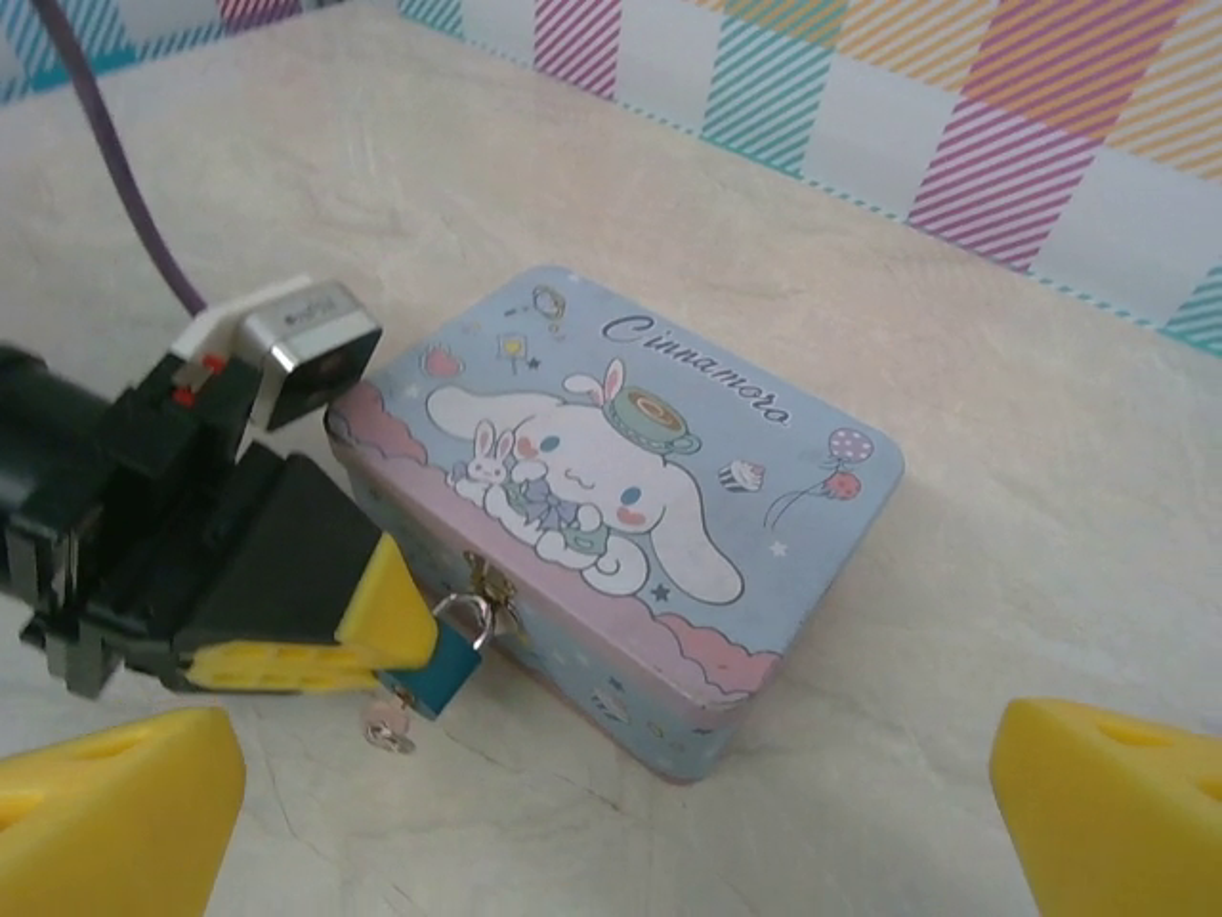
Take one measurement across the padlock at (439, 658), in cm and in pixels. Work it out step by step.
Real size ~ 4.1 cm
Opposite edges: (406, 699), (486, 601)
Apparent size = sqrt((486 - 406)**2 + (699 - 601)**2) = 127 px
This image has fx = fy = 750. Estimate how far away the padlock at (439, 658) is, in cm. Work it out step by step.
Depth = focal length * real size / apparent size = 750 * 4.1 / 127 = 24.2 cm
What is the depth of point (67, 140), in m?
0.510
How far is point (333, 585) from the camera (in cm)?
20.1
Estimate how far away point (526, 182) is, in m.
0.513
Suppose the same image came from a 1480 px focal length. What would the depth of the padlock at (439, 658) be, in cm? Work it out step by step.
Depth = focal length * real size / apparent size = 1480 * 4.1 / 127 = 47.8 cm
